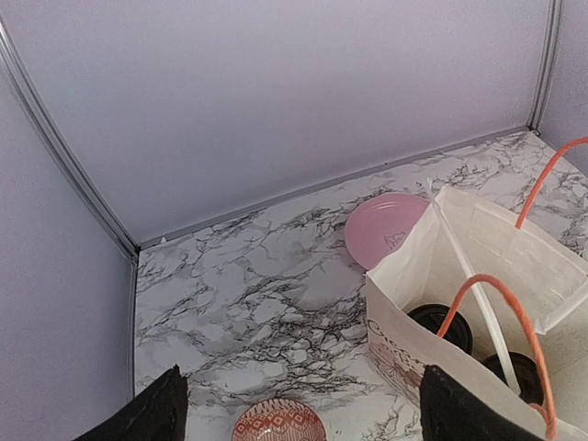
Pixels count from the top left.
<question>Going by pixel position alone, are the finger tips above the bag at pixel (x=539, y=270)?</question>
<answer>No.</answer>
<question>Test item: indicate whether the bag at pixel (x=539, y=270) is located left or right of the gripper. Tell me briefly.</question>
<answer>Pretty sure it's right.</answer>
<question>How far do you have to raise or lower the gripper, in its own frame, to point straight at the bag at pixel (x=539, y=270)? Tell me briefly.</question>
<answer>It's 1.3 inches down in the gripper's frame.</answer>
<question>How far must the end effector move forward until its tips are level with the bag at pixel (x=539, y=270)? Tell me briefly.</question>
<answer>Around 4.4 inches to go.</answer>
